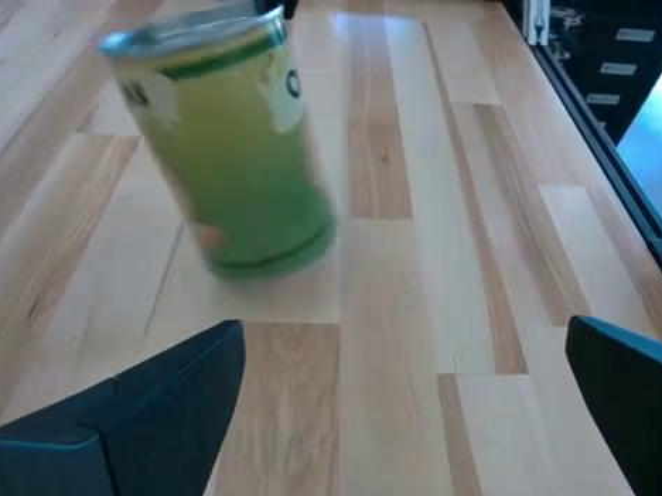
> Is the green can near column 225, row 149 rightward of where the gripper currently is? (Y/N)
N
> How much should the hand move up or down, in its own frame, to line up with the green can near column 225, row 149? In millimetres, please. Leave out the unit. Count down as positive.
-36
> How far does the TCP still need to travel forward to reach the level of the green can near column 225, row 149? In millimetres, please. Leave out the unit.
79
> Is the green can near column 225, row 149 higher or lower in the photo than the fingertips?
higher
